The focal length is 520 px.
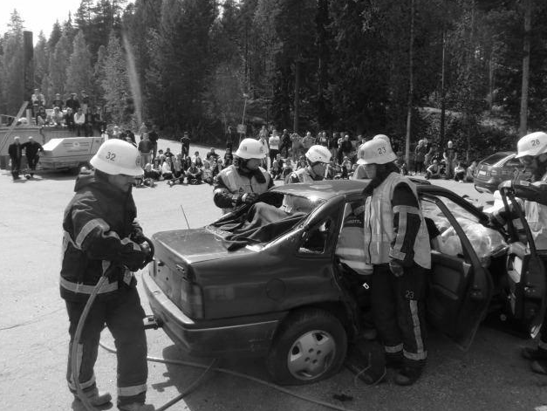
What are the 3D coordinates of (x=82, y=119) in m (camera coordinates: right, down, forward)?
(-8.53, -3.86, 23.41)

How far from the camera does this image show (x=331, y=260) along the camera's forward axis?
3720mm

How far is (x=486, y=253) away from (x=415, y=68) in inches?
1046

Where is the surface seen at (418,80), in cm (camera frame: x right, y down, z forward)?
(805, -693, 2908)

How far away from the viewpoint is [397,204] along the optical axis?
12.3 feet

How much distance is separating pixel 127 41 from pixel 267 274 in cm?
6505

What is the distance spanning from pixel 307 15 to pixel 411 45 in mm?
9630

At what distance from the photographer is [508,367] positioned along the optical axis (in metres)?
4.04

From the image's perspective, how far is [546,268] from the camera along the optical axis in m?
3.84

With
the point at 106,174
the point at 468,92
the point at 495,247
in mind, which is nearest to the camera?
the point at 106,174

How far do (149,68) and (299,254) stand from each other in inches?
1945

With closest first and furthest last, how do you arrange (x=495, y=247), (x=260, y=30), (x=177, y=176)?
(x=495, y=247), (x=177, y=176), (x=260, y=30)

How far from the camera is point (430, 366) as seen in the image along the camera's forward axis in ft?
13.3

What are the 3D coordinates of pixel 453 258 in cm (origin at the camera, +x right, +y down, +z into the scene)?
(136, 40, 395)

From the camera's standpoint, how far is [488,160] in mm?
15701

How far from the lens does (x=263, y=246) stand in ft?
12.1

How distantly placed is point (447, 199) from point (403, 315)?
4.09 feet

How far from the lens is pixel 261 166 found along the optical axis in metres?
6.20

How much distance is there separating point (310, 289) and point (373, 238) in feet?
1.98

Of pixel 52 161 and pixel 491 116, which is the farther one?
pixel 491 116

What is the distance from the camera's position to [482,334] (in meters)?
4.63

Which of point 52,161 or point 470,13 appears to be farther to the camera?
point 470,13

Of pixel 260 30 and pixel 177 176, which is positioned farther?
pixel 260 30
